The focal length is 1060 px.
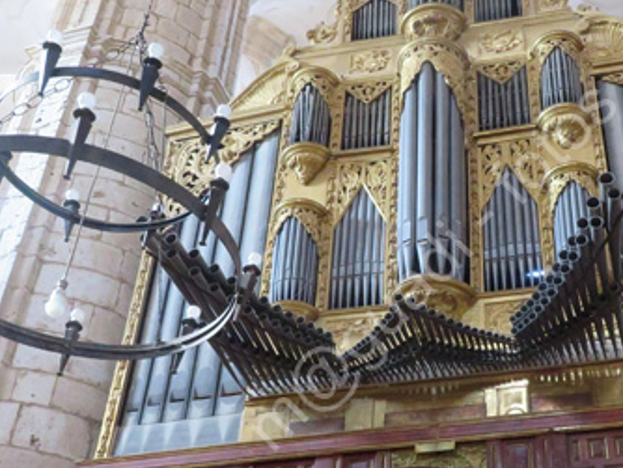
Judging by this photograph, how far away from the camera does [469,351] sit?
22.1 feet

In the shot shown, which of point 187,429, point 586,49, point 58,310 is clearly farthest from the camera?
point 586,49

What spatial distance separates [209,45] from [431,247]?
4.24 m

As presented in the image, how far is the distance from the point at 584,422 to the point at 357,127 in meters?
3.50

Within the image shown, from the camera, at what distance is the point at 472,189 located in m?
8.21

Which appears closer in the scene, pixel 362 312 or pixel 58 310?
pixel 58 310

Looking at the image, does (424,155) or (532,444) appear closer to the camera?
(532,444)

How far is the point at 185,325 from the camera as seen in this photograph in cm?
766

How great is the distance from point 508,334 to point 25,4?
1062 cm

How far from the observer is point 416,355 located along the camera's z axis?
22.3 ft

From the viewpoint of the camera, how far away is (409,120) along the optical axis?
8.64 m

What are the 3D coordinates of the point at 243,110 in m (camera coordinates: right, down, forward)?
(-0.59, -1.09, 9.64)

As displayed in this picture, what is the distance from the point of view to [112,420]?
7651 millimetres

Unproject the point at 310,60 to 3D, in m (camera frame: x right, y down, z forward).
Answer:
(0.01, -1.58, 9.86)

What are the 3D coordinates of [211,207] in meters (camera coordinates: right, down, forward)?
(-0.51, -0.13, 5.59)

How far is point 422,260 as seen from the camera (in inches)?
297

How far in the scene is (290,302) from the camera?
7805mm

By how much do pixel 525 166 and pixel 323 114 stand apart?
6.05 feet

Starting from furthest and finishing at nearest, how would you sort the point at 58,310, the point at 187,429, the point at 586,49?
1. the point at 586,49
2. the point at 187,429
3. the point at 58,310

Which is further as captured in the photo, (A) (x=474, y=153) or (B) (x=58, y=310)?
(A) (x=474, y=153)

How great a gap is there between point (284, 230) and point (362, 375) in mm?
1662

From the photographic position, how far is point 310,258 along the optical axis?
26.7 ft

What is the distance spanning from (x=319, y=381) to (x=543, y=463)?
64.5 inches
